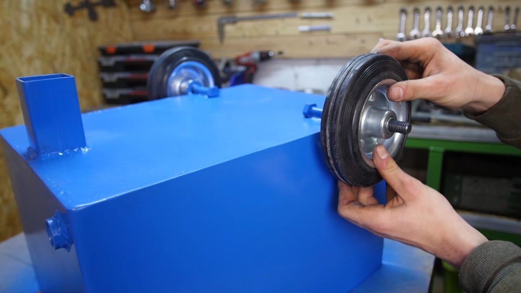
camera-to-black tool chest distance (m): 1.834
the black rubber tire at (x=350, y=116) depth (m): 0.644
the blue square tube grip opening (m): 0.076
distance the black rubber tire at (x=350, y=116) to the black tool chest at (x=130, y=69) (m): 1.363
